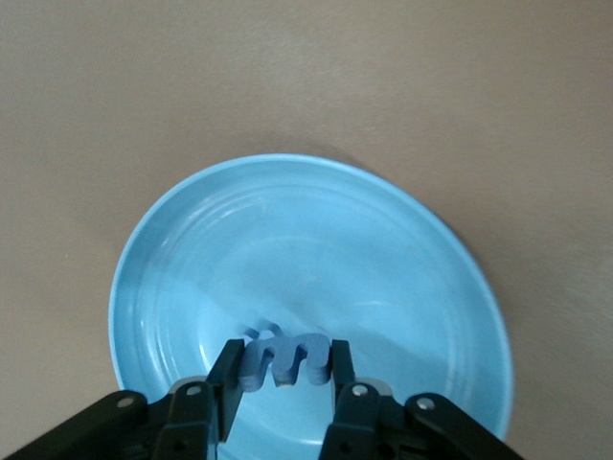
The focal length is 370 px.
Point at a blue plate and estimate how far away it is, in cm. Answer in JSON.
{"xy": [303, 243], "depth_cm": 18.4}
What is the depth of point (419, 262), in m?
0.166
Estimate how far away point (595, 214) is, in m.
0.154
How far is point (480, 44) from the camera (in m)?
0.155
